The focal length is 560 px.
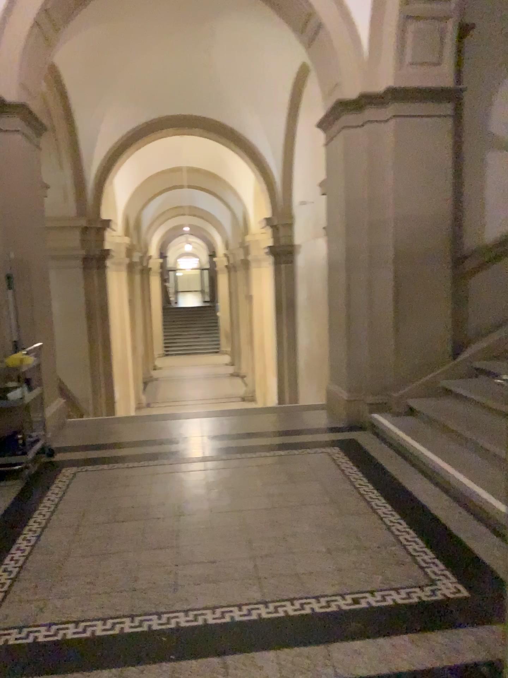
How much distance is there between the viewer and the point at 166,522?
3.37 metres

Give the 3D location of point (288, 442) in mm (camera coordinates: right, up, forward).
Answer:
(293, -924, 4902)

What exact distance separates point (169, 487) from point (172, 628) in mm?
1611

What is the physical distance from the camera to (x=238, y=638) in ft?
7.41

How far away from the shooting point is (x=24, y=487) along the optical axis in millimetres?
3998

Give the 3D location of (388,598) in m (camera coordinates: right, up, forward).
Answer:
(0.60, -1.17, 2.50)

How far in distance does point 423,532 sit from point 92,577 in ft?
5.88

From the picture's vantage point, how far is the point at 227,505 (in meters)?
3.58

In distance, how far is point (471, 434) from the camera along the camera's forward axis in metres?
4.12

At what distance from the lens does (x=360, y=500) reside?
3604 millimetres

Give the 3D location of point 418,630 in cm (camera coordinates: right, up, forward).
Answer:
(67, -120, 229)

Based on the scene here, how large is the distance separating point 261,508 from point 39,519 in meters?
1.38

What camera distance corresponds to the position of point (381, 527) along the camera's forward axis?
3.21 metres

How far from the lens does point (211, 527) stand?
328cm

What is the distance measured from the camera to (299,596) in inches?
100
